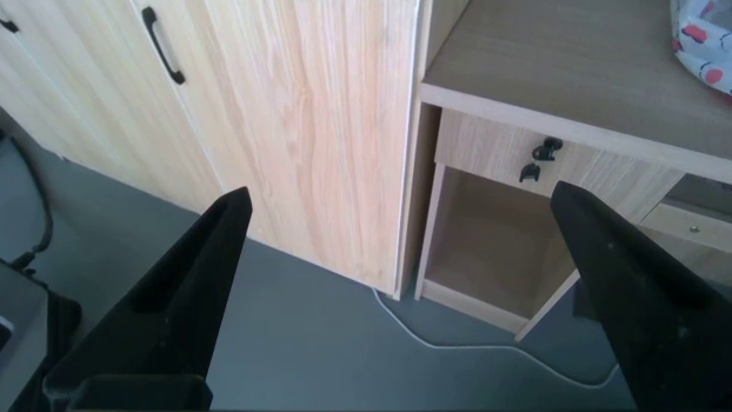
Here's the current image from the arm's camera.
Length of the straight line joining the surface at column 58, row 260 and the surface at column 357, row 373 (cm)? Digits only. 88.1
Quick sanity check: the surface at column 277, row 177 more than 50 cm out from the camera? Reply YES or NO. YES
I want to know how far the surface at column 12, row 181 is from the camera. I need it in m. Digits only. 1.247
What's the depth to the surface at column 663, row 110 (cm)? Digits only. 45.7
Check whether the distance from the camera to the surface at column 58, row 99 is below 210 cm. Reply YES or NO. YES
